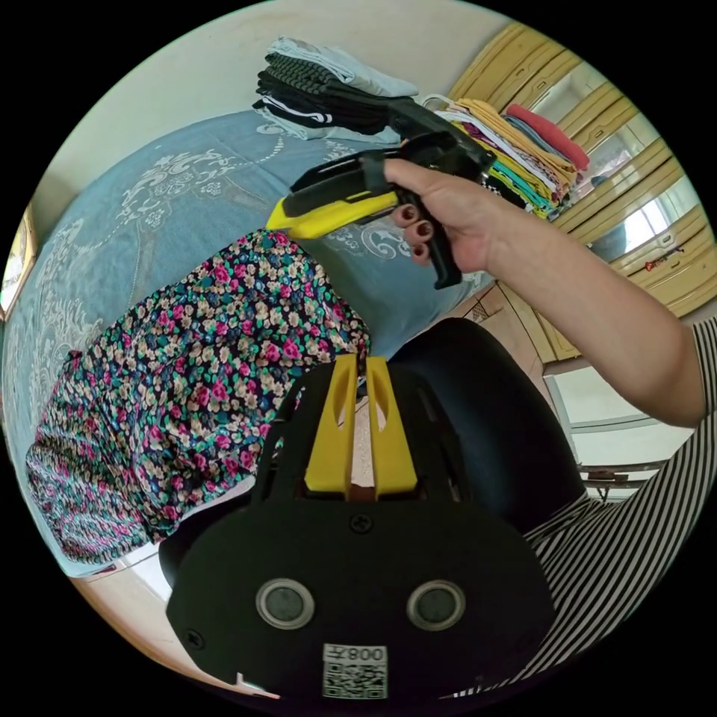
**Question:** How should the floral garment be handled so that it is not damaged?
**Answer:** It should be gripped gently by its edge and lifted slowly so that the fabric is neither snagged nor stretched.

**Question:** How far away from the viewer does the surface at x=284, y=187 sit? Answer in cm. Roughly is fine.
**Answer:** 34

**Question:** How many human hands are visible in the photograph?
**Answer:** One human hand is visible.

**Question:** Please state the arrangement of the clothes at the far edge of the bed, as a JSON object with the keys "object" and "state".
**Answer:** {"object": "clothes", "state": "folded and stacked"}

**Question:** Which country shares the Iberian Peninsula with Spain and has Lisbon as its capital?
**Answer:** The country is Portugal.

**Question:** I need to know which is nearer the camera, the spot at x=179, y=373 or the surface at x=424, y=435.
**Answer:** surface at x=424, y=435

